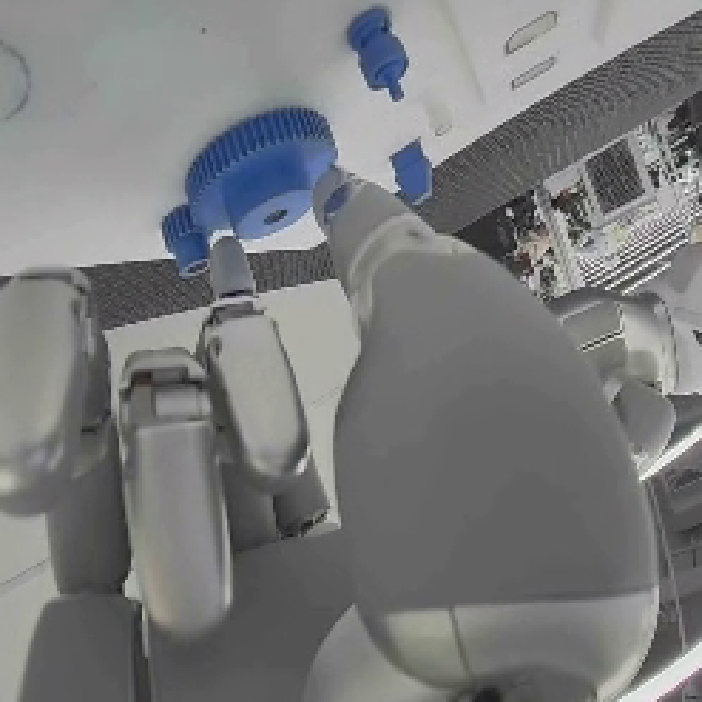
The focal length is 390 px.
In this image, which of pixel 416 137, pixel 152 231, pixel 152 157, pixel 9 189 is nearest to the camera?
pixel 9 189

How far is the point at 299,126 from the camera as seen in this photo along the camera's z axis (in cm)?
12.3

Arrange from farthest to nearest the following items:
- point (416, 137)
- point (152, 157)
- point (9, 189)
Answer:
point (416, 137)
point (152, 157)
point (9, 189)

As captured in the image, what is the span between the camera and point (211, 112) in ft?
0.342

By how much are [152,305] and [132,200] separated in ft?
0.543

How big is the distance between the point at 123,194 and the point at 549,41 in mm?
187

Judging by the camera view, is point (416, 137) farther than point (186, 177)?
Yes

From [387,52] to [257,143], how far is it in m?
0.048

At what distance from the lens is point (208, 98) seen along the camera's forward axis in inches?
3.86

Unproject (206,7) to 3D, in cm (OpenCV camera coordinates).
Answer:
(-3.3, -6.1, 6.9)

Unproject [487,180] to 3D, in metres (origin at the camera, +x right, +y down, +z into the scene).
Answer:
(0.152, -0.149, 0.394)

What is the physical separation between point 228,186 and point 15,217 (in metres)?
0.075

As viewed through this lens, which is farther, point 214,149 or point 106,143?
point 214,149

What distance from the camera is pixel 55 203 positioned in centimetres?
10.1

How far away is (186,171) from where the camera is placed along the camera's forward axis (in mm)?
127

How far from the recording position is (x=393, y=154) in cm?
20.8

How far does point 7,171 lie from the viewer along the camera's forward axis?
7.6 centimetres

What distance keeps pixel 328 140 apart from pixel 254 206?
35 mm

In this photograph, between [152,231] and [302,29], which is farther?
[152,231]

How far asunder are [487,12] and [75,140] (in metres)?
0.137

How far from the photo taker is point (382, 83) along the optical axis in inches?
4.09

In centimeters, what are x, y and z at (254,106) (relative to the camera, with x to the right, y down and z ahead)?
(-3.1, -6.3, 11.2)

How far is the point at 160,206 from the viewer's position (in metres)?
0.140
